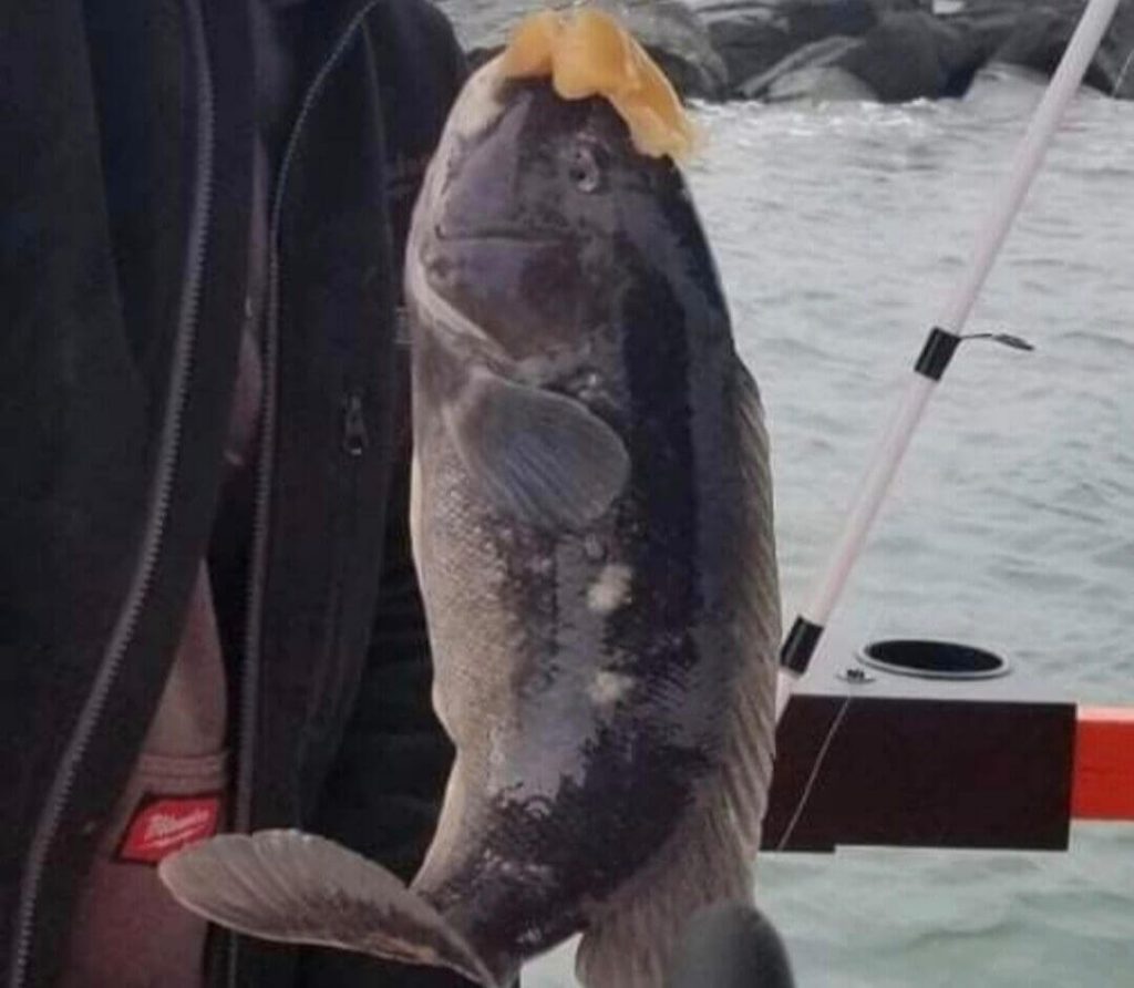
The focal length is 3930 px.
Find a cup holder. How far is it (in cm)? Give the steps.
Pixel: (933, 659)
Opposite edges: (858, 652), (1007, 666)
Span in the image = sqrt((1007 - 858)**2 + (666 - 652)**2) = 150 px
Actual span ~ 9.0 cm
Distance = focal length * actual span / span in the image = 3930 * 9.0 / 150 = 235.8 cm
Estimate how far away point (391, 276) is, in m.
1.409
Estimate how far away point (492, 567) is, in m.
1.179
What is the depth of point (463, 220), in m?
1.201
